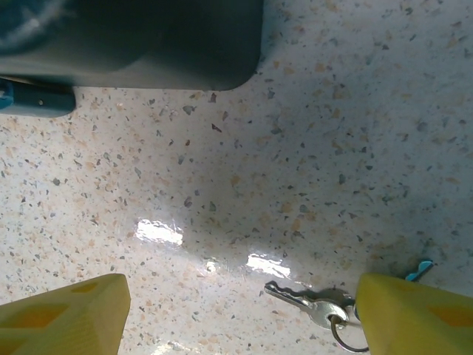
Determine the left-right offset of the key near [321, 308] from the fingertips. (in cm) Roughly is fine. 3 centimetres right
